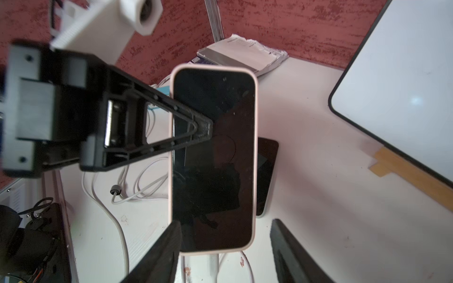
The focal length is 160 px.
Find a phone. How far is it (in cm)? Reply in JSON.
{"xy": [213, 168], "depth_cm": 13.6}
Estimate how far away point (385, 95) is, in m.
0.232
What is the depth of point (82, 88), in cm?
9.0
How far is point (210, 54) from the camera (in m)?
0.545
